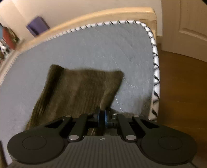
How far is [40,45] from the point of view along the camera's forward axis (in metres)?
0.49

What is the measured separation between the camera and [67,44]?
32.2cm

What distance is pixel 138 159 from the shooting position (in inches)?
1.49

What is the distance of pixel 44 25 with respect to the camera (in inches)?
30.74

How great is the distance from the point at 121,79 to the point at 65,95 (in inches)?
4.28

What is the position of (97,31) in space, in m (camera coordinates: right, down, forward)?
(-0.019, -0.186, 0.291)

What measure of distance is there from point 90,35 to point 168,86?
58.9cm

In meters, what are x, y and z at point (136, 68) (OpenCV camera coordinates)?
(0.063, -0.035, 0.171)

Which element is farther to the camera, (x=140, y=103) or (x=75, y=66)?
(x=75, y=66)

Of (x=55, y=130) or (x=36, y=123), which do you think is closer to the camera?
(x=55, y=130)

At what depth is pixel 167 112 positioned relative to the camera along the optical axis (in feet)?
1.62

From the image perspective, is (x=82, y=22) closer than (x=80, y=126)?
No

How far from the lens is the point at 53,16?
2.330 ft

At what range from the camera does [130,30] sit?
236 millimetres

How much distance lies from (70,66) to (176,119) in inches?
25.13

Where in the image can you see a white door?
(187, 19)

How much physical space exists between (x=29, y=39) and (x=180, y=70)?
5.737ft

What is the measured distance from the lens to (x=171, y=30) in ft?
1.58

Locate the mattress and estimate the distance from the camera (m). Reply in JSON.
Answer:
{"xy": [90, 49], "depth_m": 0.249}
